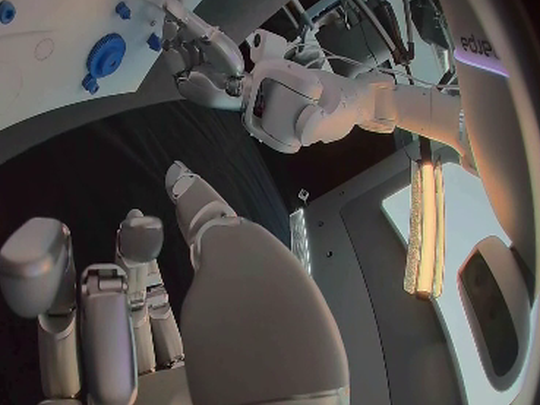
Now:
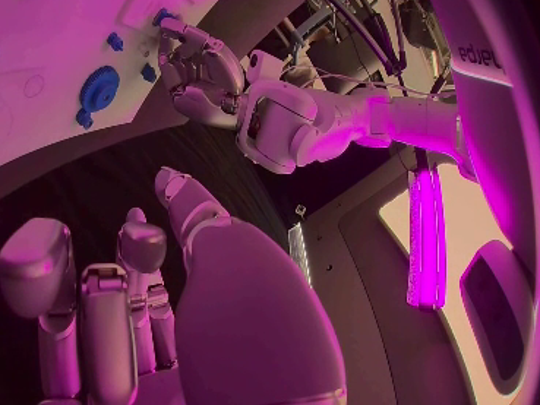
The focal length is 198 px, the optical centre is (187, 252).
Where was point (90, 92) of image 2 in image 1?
[96, 58]
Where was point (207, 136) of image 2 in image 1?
[211, 115]
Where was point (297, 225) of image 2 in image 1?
[299, 210]
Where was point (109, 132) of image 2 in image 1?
[114, 100]
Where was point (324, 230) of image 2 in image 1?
[326, 216]
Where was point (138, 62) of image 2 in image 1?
[144, 31]
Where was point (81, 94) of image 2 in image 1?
[88, 59]
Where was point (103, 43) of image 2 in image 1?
[111, 11]
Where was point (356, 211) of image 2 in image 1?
[359, 200]
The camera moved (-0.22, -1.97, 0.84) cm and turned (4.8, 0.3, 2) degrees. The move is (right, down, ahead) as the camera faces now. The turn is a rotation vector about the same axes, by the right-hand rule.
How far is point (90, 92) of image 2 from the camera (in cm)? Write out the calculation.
In image 1: (96, 58)
Lens distortion: too large to triangulate
Depth: about 20.4 cm
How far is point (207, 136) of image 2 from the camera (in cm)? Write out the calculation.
In image 1: (211, 115)
Lens distortion: too large to triangulate
Depth: about 173.0 cm
